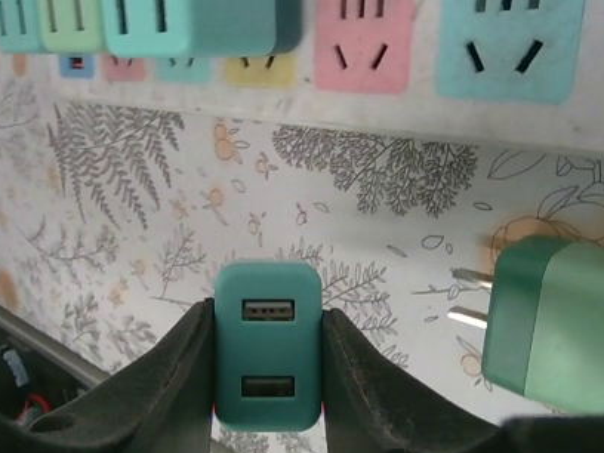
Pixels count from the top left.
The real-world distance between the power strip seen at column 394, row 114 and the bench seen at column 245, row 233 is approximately 4.6 inches.
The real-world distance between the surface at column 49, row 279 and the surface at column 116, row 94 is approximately 8.9 inches.
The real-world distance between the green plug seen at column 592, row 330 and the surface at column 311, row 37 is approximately 4.4 inches.
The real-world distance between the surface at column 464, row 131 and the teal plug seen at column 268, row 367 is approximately 3.0 inches.
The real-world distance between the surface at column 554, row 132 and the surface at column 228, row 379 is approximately 3.7 inches.
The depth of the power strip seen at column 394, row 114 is 6.5 inches.
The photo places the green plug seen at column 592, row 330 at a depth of 5.6 inches.
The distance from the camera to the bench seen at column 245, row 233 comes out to 10.4 inches.
